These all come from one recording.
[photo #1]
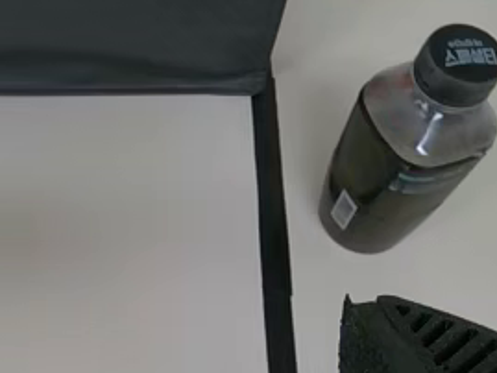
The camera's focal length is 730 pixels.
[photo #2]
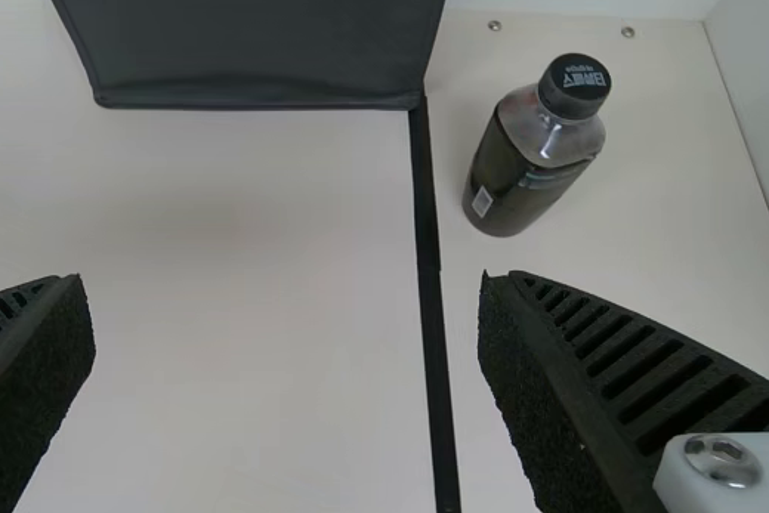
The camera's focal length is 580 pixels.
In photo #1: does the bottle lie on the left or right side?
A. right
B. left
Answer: A. right
